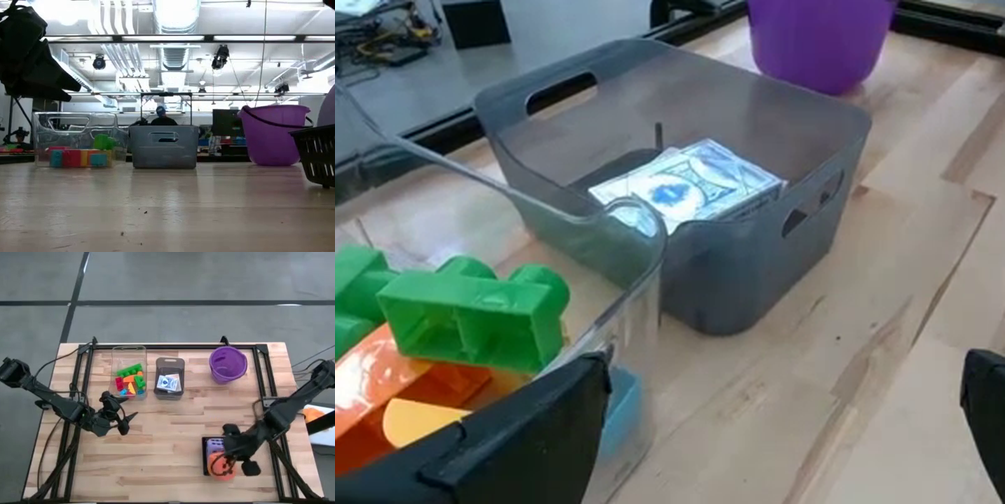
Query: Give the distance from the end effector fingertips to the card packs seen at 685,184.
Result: The card packs seen at 685,184 are 21.2 centimeters away.
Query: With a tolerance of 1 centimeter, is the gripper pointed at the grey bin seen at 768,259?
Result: no
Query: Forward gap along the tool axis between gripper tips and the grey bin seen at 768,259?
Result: 15.0 centimeters forward.
